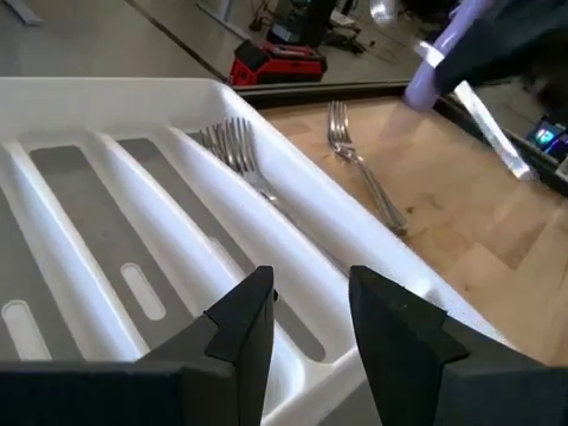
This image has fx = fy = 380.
Which is nearest the camera out of pixel (214, 226) and pixel (421, 143)?
Pixel (214, 226).

Which of pixel (51, 156) and pixel (95, 36) is at the front, depth-wise?
Pixel (51, 156).

Using depth, how far is pixel (421, 143) from pixel (214, 226)? No need to be exact.
415 mm.

Could you check if pixel (62, 165) is closer to the camera than 400 mm? Write 1 for yes and 0 for no.
1

Work out how far pixel (91, 204) is from the camera's viewpoint. No need to be exact.
262 mm.

How far into the scene is pixel (549, 83), counting from the camera? No need to be exact.
235 mm.

